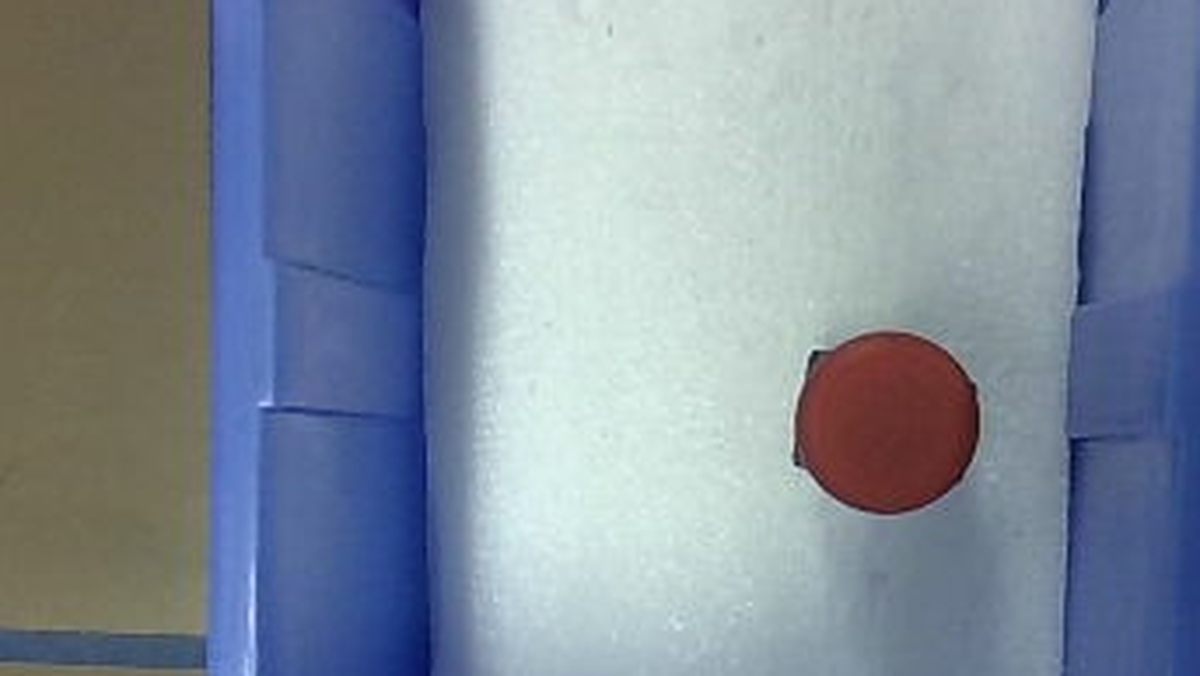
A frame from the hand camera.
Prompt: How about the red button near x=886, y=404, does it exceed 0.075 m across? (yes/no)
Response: No.

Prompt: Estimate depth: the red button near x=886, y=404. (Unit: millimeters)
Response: 338

